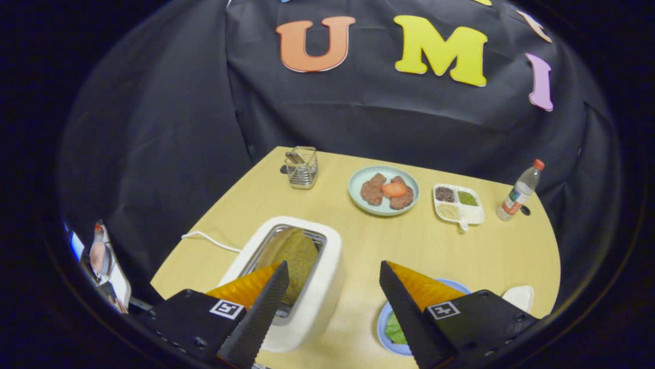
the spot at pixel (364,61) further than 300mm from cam yep
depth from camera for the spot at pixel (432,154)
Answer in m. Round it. 0.69m
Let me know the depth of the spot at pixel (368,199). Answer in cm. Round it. 49cm
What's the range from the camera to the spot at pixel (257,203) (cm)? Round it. 52cm
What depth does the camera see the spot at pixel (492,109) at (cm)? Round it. 46cm
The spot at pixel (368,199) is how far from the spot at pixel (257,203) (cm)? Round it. 31cm
